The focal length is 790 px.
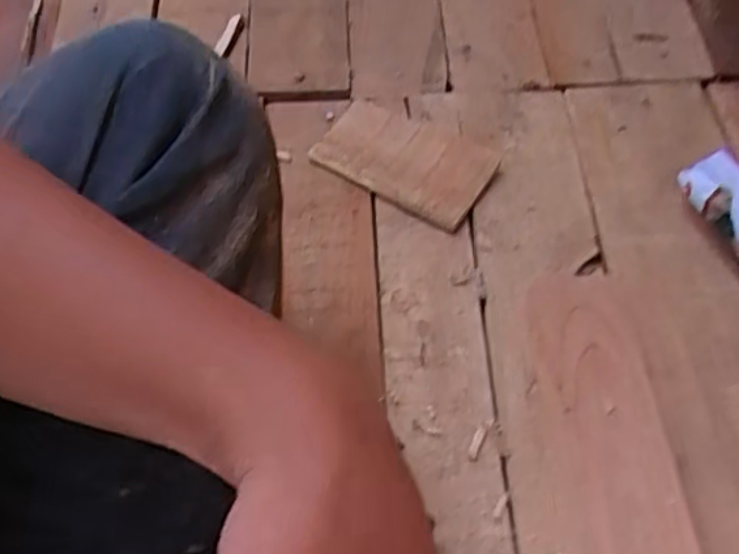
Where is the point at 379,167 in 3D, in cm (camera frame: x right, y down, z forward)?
(0.8, -8.4, 60.9)

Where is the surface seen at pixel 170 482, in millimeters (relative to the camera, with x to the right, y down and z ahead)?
(-76, 78, 299)

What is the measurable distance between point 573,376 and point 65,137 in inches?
12.51

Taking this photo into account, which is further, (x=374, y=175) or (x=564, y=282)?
(x=374, y=175)

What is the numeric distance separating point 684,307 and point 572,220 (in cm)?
10.1

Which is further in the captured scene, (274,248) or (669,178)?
(669,178)

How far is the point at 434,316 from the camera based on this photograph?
0.547m

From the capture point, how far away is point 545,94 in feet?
2.132

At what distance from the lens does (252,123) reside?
34.9cm

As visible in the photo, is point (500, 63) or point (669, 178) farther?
point (500, 63)

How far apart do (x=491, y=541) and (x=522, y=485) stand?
0.129 ft

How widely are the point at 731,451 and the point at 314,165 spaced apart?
0.351 meters

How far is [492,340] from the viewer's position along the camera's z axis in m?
0.530

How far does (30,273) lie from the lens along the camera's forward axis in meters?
0.222

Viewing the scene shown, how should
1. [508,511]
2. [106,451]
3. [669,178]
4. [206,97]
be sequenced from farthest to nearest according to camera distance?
[669,178]
[508,511]
[206,97]
[106,451]

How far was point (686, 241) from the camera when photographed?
1.890 ft

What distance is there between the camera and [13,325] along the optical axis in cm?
22.5

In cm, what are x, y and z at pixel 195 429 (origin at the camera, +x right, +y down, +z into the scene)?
(-4.7, 4.1, 21.0)

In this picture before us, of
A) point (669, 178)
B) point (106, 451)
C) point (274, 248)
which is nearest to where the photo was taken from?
point (106, 451)

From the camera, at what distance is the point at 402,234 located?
0.574m

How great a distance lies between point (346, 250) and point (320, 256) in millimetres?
20

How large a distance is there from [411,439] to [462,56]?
0.346 metres

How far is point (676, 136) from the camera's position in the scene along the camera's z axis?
0.627 m
